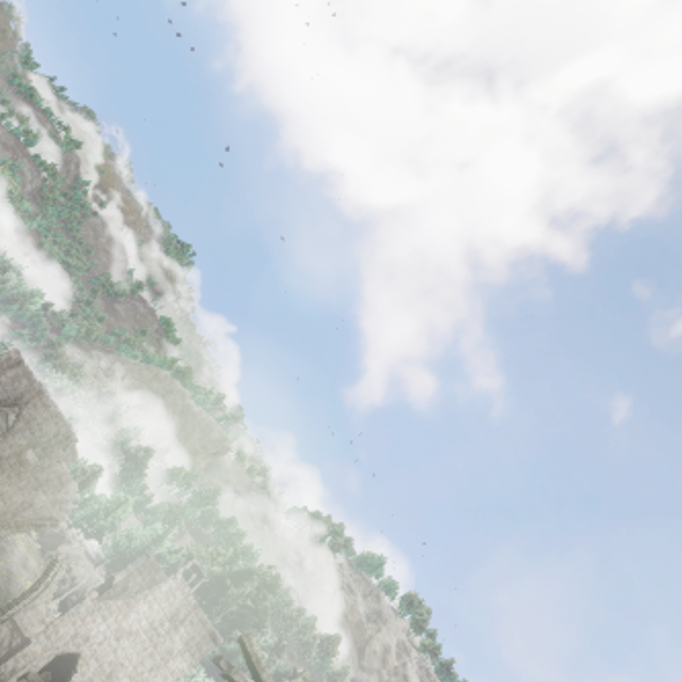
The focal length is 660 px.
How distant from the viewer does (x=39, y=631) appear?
31.3m

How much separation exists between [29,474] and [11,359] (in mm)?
6331

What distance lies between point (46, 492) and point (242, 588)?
47234 millimetres

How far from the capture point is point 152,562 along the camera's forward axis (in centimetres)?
3913

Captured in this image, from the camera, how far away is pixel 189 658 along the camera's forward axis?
33181 millimetres

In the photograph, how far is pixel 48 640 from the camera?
31.2 m

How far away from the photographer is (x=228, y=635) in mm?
74879

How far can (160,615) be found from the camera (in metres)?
33.4

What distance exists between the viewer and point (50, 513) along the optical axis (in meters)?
33.1

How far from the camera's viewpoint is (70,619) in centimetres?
3185

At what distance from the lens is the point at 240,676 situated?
8.12 metres

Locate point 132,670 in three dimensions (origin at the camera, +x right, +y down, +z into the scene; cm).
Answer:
(-1043, 1616, 3211)

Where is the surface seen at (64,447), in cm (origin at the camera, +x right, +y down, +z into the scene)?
(-1515, 575, 3472)

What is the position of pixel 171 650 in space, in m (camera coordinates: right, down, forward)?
(-8.73, 15.52, 33.00)
